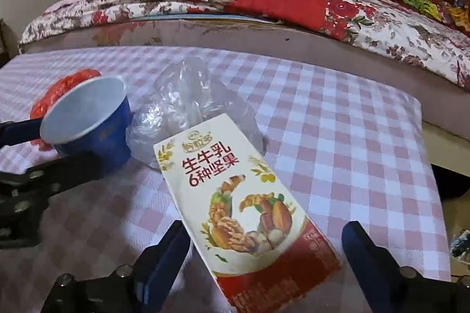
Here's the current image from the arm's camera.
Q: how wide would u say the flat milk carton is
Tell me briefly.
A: Width-wise, the flat milk carton comes in at 4.8 centimetres.
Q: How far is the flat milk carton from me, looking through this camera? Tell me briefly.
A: In camera coordinates, the flat milk carton has a depth of 9.9 centimetres.
